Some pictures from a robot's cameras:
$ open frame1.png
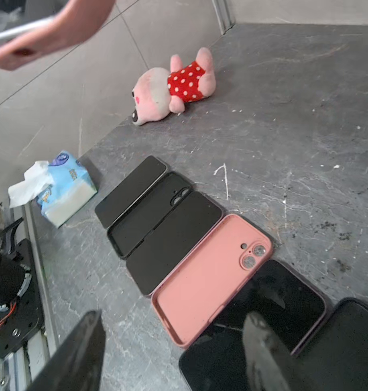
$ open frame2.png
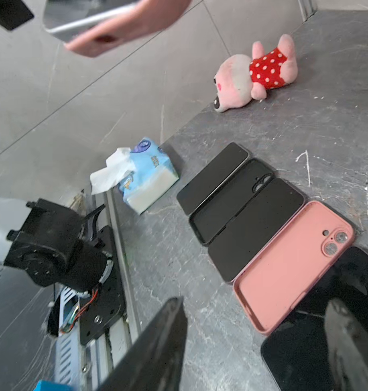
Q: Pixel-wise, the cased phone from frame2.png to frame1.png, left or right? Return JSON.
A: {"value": "left"}
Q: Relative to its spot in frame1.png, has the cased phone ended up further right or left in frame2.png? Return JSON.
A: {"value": "right"}
